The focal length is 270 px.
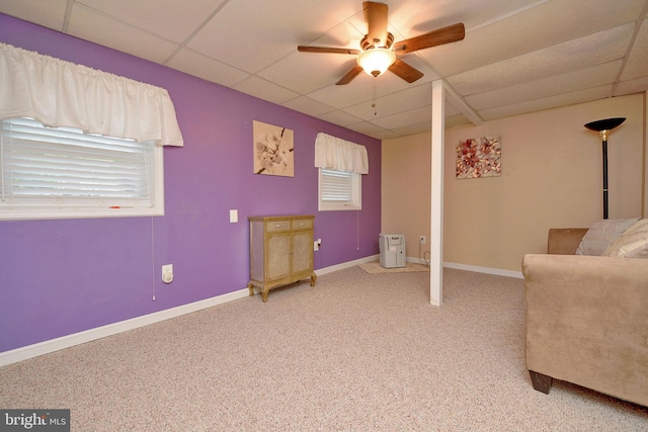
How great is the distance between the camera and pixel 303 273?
10.8 feet

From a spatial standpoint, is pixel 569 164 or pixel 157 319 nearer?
pixel 157 319

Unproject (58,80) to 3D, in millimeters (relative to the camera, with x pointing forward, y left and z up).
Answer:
(1891, 1895, 967)

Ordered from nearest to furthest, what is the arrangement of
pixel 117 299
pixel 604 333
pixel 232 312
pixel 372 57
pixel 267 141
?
pixel 604 333 < pixel 372 57 < pixel 117 299 < pixel 232 312 < pixel 267 141

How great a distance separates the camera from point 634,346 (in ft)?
3.94

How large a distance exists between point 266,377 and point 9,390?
4.71 feet

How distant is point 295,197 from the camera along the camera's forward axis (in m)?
3.66

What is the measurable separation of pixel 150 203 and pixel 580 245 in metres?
3.95

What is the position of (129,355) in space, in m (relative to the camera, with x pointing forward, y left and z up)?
(1.86, 1.36, -0.98)

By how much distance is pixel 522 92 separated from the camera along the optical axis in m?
3.00

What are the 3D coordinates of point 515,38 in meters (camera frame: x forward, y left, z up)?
(2.04, -1.48, 1.36)

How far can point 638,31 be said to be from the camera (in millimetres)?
1949

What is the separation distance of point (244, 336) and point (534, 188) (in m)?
4.09

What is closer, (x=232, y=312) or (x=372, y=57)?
(x=372, y=57)

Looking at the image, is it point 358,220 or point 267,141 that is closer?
point 267,141

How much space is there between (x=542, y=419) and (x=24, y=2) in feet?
12.2

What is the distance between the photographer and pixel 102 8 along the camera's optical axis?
173cm

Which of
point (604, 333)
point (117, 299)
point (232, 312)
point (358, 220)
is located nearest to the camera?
point (604, 333)

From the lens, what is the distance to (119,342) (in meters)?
2.04

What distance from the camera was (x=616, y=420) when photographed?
1.26 meters

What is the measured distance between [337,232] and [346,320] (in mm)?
2030

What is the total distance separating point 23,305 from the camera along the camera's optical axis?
1.83 meters

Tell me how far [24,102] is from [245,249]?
208 cm
